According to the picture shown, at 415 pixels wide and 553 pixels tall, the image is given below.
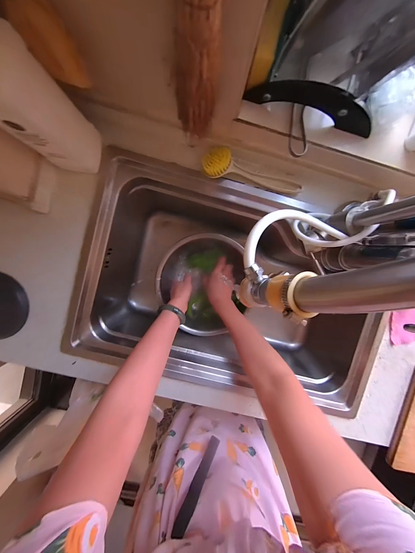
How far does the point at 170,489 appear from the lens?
0.418 m

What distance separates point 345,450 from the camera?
259 millimetres

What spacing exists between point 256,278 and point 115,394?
0.901ft

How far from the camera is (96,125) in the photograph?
39.0 centimetres

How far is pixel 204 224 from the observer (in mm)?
683

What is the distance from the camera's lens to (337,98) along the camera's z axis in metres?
0.298

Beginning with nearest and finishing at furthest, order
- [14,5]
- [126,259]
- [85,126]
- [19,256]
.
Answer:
[14,5] → [85,126] → [19,256] → [126,259]

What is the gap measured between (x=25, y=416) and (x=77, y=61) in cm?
147.6

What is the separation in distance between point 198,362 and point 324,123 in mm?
550

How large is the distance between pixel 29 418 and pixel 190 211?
4.384ft

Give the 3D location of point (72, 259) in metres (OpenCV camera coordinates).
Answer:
(-0.319, -0.039, 0.486)

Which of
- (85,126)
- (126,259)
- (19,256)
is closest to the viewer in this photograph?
(85,126)

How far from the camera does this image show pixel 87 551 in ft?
0.596

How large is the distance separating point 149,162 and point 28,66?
21.1cm

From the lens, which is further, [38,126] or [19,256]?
[19,256]

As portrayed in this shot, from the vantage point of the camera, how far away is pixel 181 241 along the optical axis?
58.1 cm

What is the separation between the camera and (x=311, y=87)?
29.8 cm

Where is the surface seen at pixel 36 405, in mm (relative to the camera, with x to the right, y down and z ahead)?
(-913, 688, 1099)

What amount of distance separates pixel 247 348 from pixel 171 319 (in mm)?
168

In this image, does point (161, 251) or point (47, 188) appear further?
point (161, 251)

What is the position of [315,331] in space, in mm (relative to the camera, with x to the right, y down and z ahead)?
(325, 164, 619)

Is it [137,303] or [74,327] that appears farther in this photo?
[137,303]

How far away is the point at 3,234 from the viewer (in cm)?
43.9
